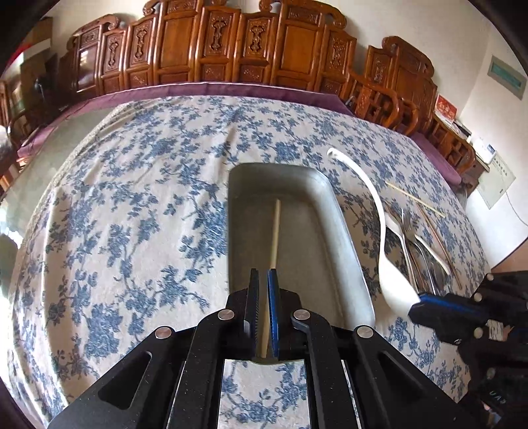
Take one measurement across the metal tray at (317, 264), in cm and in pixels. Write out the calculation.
Real size ≈ 13.3 cm
Edges: (228, 246), (353, 245)
Apparent size = √((353 − 228)² + (246 − 245)²) = 125 px
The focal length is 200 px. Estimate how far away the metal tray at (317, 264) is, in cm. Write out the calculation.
Distance from the camera = focal length × real size ÷ apparent size = 200 × 13.3 ÷ 125 = 21.3 cm
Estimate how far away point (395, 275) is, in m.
0.11
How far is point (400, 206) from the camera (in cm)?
32.2
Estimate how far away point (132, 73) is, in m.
0.78
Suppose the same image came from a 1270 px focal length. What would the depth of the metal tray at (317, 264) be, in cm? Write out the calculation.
Distance from the camera = focal length × real size ÷ apparent size = 1270 × 13.3 ÷ 125 = 135.1 cm
